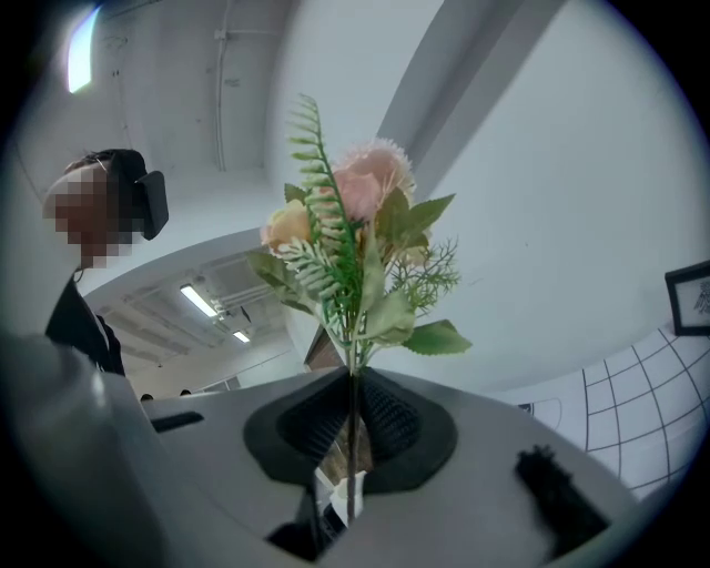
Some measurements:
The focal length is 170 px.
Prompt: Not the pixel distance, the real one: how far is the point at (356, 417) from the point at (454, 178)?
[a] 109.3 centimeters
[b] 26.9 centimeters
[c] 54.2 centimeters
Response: [c]

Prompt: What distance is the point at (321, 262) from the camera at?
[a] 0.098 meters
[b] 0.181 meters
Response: [a]

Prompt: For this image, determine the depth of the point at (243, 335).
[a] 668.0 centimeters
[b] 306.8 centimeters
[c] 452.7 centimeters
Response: [c]

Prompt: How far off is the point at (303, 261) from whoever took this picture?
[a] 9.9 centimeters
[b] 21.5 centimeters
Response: [a]

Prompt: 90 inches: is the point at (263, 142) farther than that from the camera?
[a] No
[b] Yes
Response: [a]

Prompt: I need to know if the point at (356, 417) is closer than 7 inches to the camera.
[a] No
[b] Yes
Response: [b]

